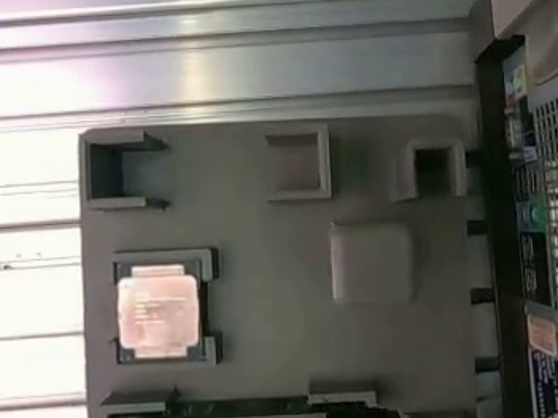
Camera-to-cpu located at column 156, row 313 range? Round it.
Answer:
34 centimetres
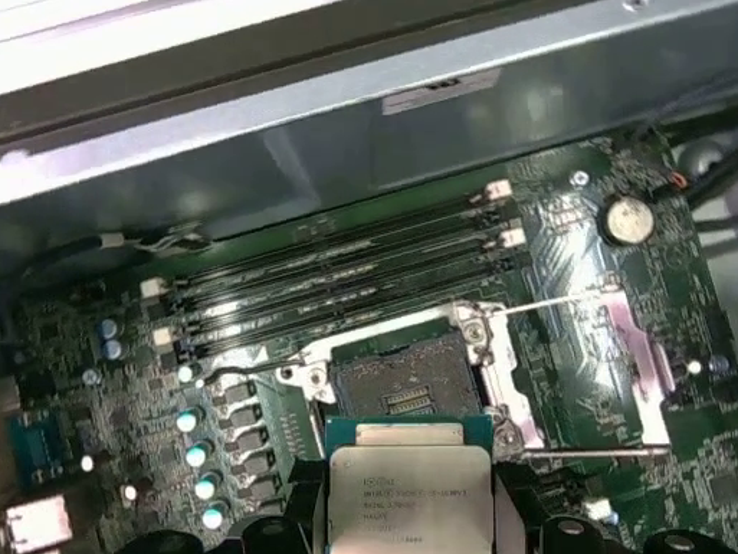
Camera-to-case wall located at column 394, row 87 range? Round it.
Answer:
10 centimetres
